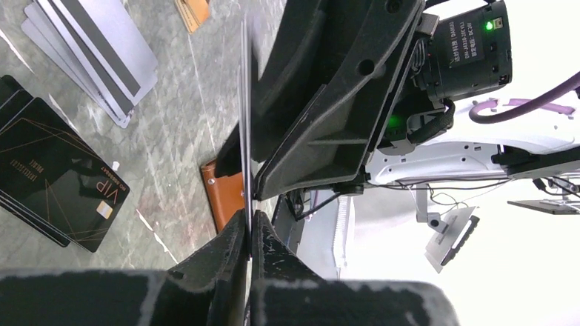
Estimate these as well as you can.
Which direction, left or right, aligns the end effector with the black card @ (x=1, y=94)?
Left.
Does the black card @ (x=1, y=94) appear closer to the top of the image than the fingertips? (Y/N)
Y.
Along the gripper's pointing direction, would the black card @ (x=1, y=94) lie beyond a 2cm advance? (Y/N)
Y.
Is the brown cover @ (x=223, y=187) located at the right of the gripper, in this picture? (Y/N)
N.
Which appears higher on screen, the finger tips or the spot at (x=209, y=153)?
The spot at (x=209, y=153).
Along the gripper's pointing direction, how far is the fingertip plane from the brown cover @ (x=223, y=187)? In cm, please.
13cm.
